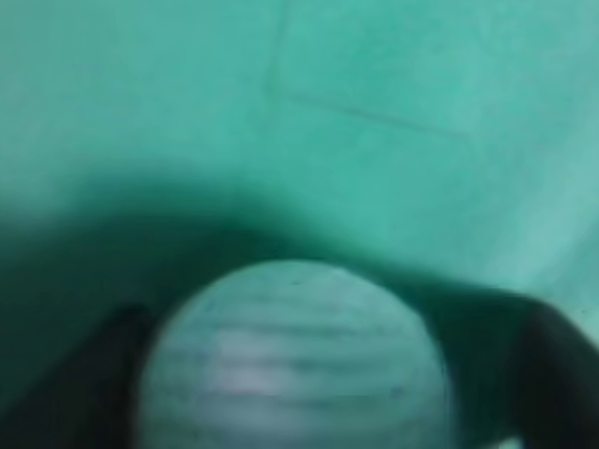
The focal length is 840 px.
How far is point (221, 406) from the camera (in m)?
0.096
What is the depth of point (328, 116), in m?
0.121
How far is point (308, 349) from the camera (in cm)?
9.8
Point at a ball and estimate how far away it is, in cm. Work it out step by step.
Location: (296, 422)
Opposite edges: (137, 411), (453, 411)
Apparent size = 453 - 137 = 316 px
Actual size ≈ 3.9 cm
Distance = focal length × actual size / apparent size = 840 × 3.9 / 316 = 10.4 cm
